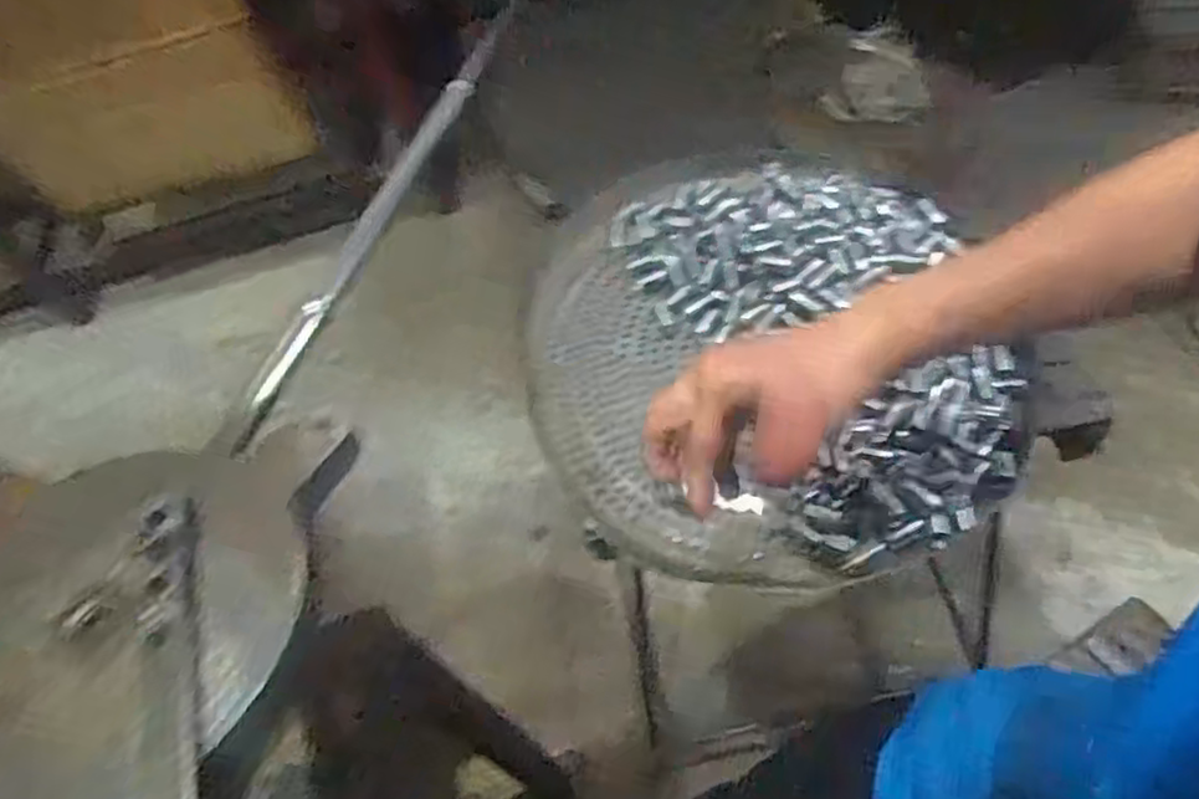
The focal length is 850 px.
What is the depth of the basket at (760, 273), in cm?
65.7
